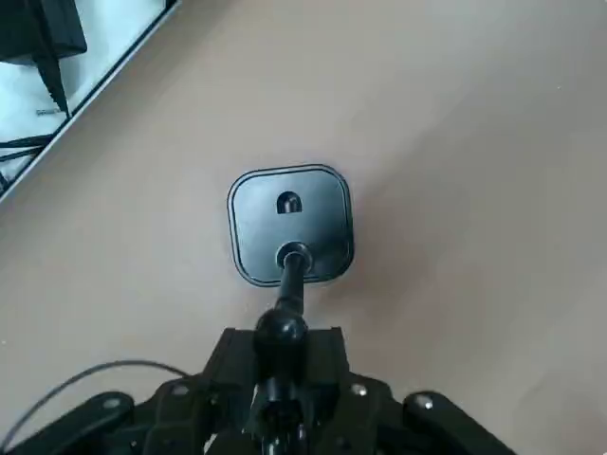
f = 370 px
real distance the point at (249,282) to the point at (449,225) (mm): 221
measured depth of the point at (65,226) (mm): 390
the point at (449,225) depth from viewpoint (mm): 394
the point at (430,80)–the point at (587,381) distance (mm): 378
